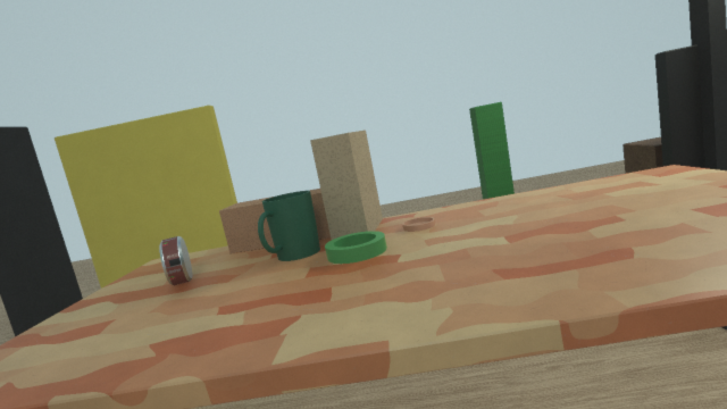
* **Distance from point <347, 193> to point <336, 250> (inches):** 5.9
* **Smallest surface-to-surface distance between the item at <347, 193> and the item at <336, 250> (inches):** 1.1
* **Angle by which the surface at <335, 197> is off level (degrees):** 90
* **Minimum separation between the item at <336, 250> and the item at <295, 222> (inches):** 1.5
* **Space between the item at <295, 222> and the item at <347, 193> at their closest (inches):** 0.9
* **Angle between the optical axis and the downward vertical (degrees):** 81
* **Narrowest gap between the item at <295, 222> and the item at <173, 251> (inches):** 5.3
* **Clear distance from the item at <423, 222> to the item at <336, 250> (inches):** 3.0
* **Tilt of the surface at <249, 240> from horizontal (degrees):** 90
